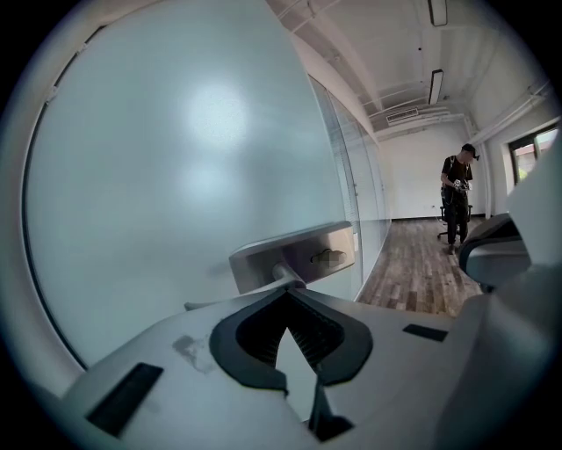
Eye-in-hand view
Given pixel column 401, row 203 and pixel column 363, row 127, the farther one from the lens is pixel column 401, row 203.
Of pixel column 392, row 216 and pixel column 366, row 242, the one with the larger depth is pixel column 392, row 216.
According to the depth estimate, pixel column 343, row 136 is 1.3 m from the camera.
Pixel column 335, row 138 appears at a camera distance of 1.1 m.
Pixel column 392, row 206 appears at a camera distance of 3.7 m.
